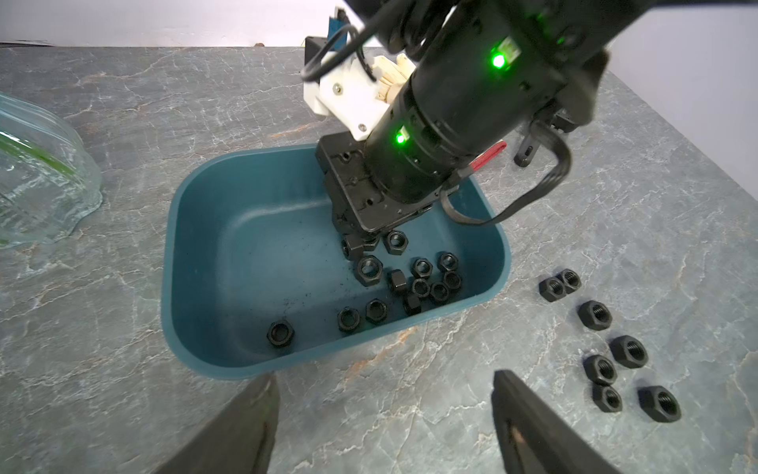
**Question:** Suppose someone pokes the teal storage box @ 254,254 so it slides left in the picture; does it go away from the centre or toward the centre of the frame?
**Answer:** away from the centre

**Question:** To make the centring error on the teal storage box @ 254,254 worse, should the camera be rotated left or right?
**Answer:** right

